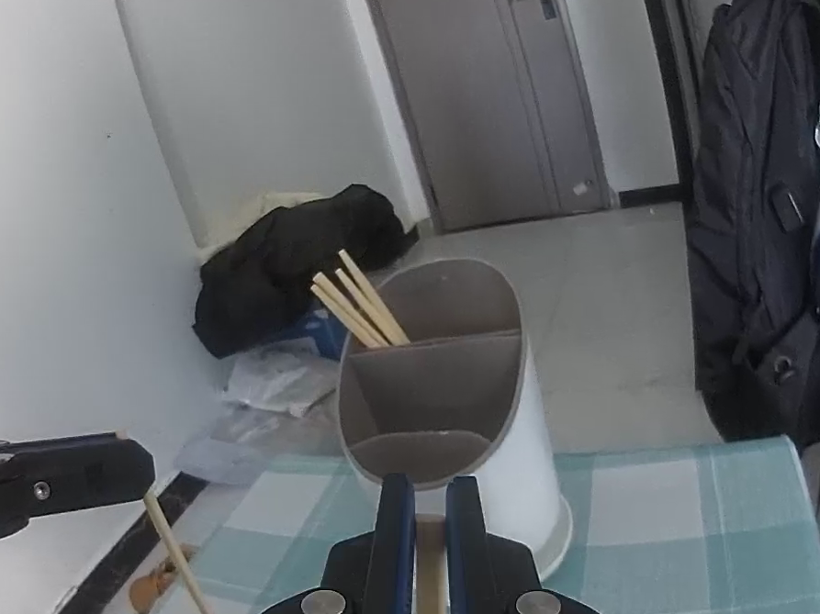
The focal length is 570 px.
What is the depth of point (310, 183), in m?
1.885
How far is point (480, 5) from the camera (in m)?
2.108
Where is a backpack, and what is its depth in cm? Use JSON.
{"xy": [770, 376], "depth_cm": 40.7}
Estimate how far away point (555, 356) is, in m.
1.401
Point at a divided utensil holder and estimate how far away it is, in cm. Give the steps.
Position in the image: (443, 406)
Endpoints: (346, 452), (541, 405)
Span in the image = sqrt((541 - 346)^2 + (452 - 405)^2) = 201 px
Real span ≈ 10.6 cm
Distance = focal length * real span / span in the image = 570 * 10.6 / 201 = 30.1 cm
